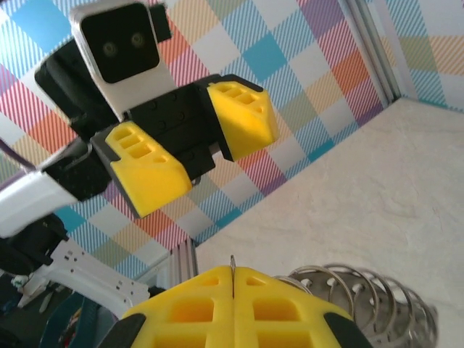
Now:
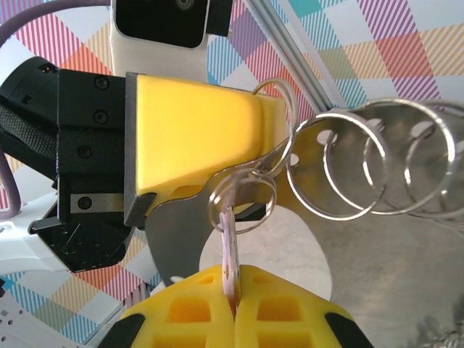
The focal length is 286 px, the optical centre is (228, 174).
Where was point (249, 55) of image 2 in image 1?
[323, 34]
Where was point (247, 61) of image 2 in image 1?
[319, 41]
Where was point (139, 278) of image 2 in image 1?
[186, 233]
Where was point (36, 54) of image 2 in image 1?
hidden
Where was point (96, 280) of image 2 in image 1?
[150, 229]
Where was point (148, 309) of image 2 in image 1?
on the gripper
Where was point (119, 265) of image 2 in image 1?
[171, 220]
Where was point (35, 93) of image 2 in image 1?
moved
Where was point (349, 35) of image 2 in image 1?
[441, 25]
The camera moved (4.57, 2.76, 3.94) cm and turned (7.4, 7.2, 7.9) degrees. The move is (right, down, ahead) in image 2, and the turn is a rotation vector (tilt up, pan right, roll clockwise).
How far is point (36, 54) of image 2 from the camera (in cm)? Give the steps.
Same point in image 1: hidden, so can't triangulate
Depth ~ 57.8 cm
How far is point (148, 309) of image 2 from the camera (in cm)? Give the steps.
Same point in image 1: it moves with the camera, so can't triangulate
Depth ~ 6.5 cm
